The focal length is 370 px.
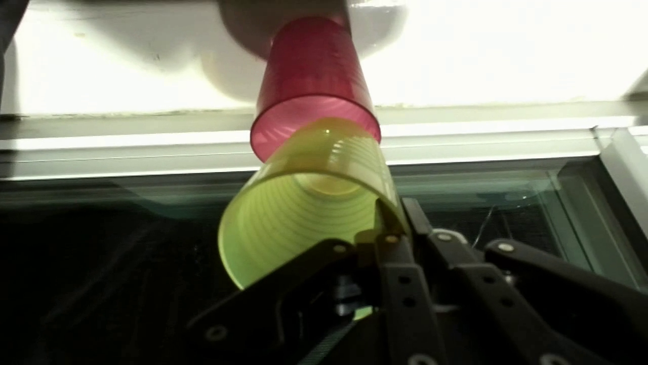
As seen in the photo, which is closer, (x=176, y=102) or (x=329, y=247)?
(x=329, y=247)

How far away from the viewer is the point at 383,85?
295mm

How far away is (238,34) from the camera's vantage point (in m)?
0.254

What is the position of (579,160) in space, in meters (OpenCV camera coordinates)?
(0.217, -0.020, 0.320)

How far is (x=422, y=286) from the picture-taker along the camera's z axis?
9.4cm

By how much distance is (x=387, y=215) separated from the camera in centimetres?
14.7

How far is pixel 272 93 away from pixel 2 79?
0.175 meters

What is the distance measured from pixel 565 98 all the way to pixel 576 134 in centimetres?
3.3

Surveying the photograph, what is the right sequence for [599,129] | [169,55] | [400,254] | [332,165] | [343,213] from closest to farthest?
[400,254] → [332,165] → [343,213] → [169,55] → [599,129]

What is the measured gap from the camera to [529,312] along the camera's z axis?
0.084m

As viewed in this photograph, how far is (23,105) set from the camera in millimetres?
291

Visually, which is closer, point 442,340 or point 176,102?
point 442,340

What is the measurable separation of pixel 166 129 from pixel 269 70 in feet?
0.416

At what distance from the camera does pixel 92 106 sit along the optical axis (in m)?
0.297

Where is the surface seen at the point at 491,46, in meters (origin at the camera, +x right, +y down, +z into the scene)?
(0.119, -0.100, 0.270)

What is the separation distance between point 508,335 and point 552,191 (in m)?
0.319

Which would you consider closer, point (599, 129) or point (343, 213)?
point (343, 213)

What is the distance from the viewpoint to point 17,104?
0.950 feet

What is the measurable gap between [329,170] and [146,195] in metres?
0.252

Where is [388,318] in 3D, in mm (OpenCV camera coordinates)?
(14, 29, 82)

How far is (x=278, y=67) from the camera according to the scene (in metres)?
0.218

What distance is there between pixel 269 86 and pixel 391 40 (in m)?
0.105

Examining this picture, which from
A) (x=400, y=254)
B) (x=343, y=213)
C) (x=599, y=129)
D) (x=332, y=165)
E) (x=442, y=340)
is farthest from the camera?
(x=599, y=129)
